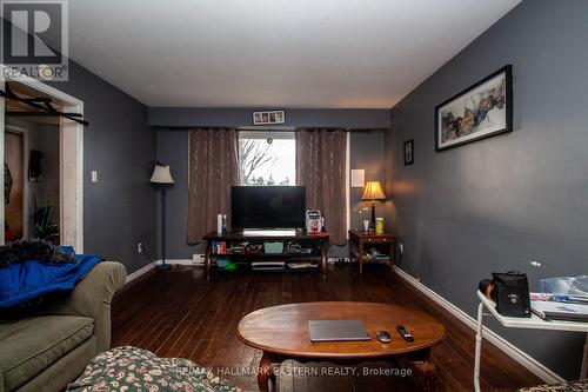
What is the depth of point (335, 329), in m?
1.502
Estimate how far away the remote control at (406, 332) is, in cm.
147.0
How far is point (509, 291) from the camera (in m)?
1.263
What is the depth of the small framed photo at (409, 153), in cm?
375.8
